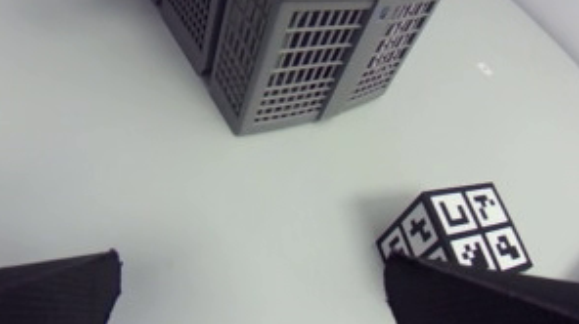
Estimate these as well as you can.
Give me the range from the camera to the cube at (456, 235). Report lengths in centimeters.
About 22.5 cm.

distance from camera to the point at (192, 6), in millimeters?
About 303 mm.

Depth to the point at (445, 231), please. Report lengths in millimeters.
About 225 mm.

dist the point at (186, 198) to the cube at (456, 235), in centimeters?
About 15.6 cm.

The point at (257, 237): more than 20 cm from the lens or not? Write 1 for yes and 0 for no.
1

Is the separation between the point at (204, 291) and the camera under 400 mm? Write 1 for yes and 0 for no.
1

